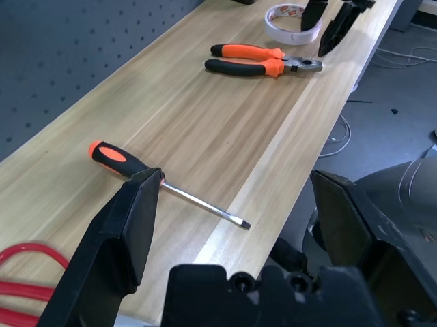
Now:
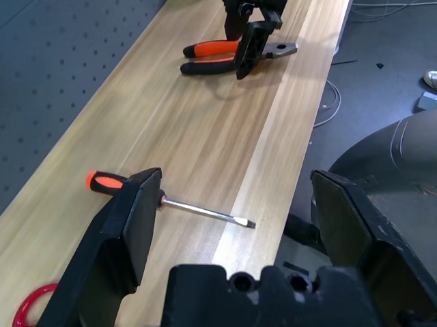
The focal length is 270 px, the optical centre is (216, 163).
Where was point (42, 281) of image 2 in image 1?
[22, 239]
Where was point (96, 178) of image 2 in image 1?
[100, 148]
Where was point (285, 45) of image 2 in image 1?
[311, 62]
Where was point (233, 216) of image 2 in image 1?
[229, 213]
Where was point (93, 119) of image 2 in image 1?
[109, 94]
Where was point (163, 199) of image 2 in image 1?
[162, 183]
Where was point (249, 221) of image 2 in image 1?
[244, 221]
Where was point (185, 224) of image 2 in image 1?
[179, 211]
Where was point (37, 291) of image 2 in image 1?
[15, 247]
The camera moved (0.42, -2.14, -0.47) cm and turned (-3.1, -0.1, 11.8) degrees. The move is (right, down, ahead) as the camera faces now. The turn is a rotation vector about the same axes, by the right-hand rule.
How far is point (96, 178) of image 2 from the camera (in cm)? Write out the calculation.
In image 1: (100, 148)
Lens distortion: small
Corrected for the turn = (100, 148) rotated by (3.1, 0.1, -11.8) degrees = (98, 157)
Shift in y = 157 - 178 = -21 px
Pixels from centre = 157 - 163 = -6 px
Depth = (focal length * move down - pixels from centre * move ahead) / shift = (270 * (-2.14) - (-6) * (-0.47)) / (-21) = (-577.8 - 2.82) / (-21) = -580.62 / (-21) = 27.6 cm
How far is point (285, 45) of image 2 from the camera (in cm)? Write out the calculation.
In image 1: (311, 62)
Lens distortion: small
Corrected for the turn = (311, 62) rotated by (3.1, 0.1, -11.8) degrees = (289, 27)
Shift in y = 27 - 45 = -18 px
Pixels from centre = 27 - 163 = -136 px
Depth = (focal length * move down - pixels from centre * move ahead) / shift = (270 * (-2.14) - (-136) * (-0.47)) / (-18) = (-577.8 - 63.92) / (-18) = -641.72 / (-18) = 35.7 cm
